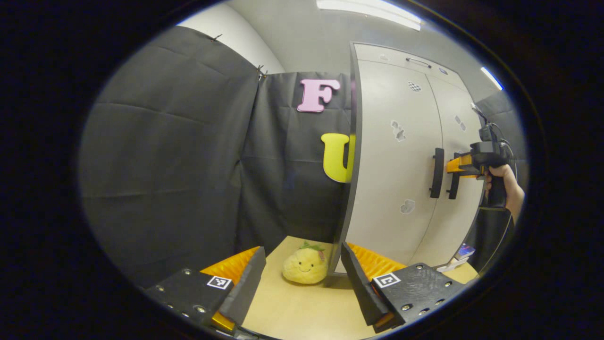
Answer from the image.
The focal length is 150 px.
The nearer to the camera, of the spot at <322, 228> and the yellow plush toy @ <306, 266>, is the yellow plush toy @ <306, 266>.
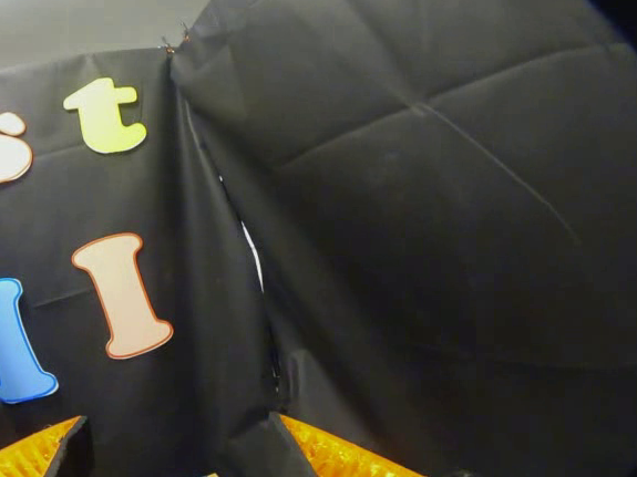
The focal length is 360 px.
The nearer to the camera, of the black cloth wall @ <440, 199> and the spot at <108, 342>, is the black cloth wall @ <440, 199>.
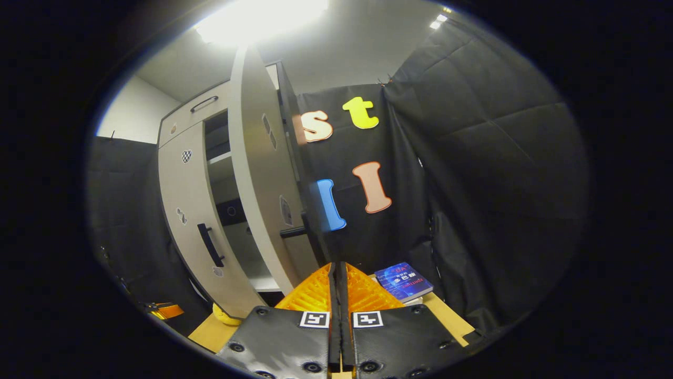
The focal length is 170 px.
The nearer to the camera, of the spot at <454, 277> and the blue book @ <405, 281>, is the blue book @ <405, 281>.
